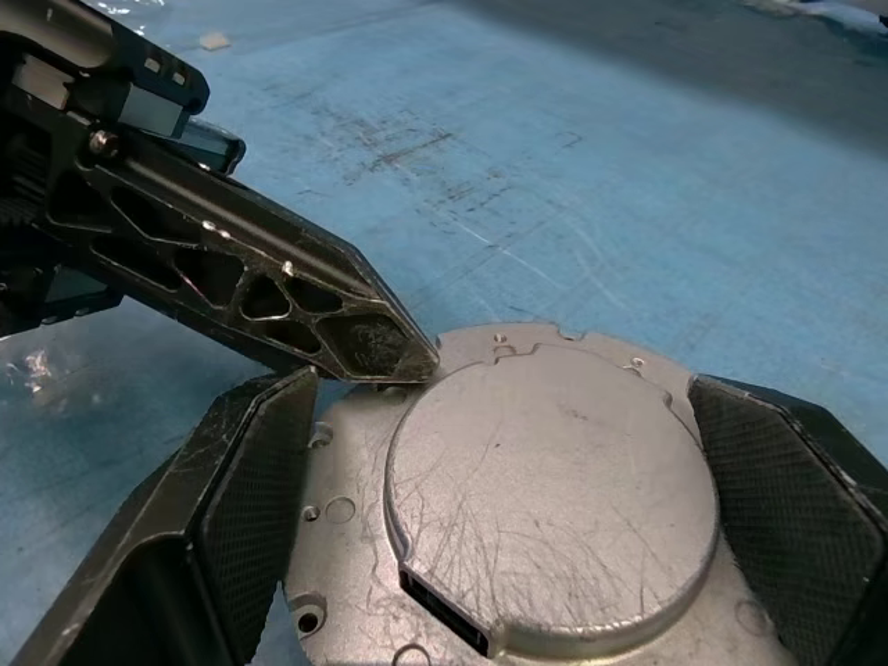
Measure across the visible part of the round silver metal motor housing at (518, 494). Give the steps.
True size ≈ 6.5 cm
Edges: (304, 494), (717, 495)
Size in pixels = sqrt((717 - 304)^2 + (495 - 494)^2) = 413 px
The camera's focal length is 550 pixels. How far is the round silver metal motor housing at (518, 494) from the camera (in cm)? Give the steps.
Distance from the camera = focal length * true size / size in pixels = 550 * 6.5 / 413 = 8.7 cm
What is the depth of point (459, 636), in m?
0.07
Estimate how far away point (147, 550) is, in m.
0.06
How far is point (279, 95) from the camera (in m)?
0.31
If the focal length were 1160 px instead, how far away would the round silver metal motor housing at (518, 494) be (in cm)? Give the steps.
Distance from the camera = focal length * true size / size in pixels = 1160 * 6.5 / 413 = 18.3 cm
